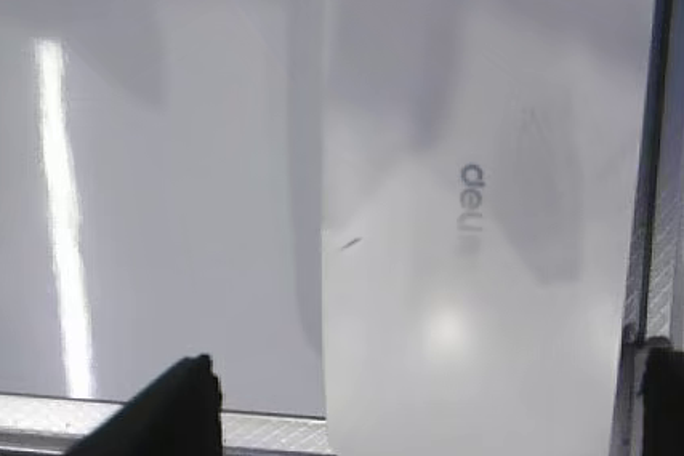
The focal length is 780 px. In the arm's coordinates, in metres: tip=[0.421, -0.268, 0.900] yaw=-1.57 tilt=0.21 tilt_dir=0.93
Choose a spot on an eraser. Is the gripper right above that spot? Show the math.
Eraser: pixel (479, 189)
Going straight down, the gripper lands at: (457, 302)
Error right in the picture ≈ 0.004 m
Error up in the picture ≈ 0.024 m
Picture right, in the arm's axes = (cos(yaw), sin(yaw)) = (cos(-1.57), sin(-1.57)) = (0.001, -1.000)
Picture up, in the arm's axes = (-sin(yaw), cos(yaw)) = (1.000, 0.001)
Move = error right × picture right + error up × picture up = 0.004 × (0.001, -1.000) + 0.024 × (1.000, 0.001) = (0.024, -0.004) m
New position = tip + move = (0.421, -0.268) + (0.024, -0.004) = (0.445, -0.272) m
Distance to move = √(0.024² + (-0.004)²) = 0.024 m
Lined up (within 0.02 m)? 0.024 ≥ 0.02, so no
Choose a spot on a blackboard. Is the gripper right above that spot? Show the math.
Blackboard: pixel (128, 124)
Going straight down, the gripper lands at: (457, 302)
Error right in the picture ≈ -0.089 m
Error up in the picture ≈ 0.028 m
Picture right, in the arm's axes = (cos(yaw), sin(yaw)) = (cos(-1.57), sin(-1.57)) = (0.001, -1.000)
Picture up, in the arm's axes = (-sin(yaw), cos(yaw)) = (1.000, 0.001)
Move = error right × picture right + error up × picture up = -0.089 × (0.001, -1.000) + 0.028 × (1.000, 0.001) = (0.028, 0.089) m
New position = tip + move = (0.421, -0.268) + (0.028, 0.089) = (0.449, -0.179) m
Distance to move = √(0.028² + 0.089²) = 0.093 m
Lined up (within 0.02 m)? 0.093 ≥ 0.02, so no
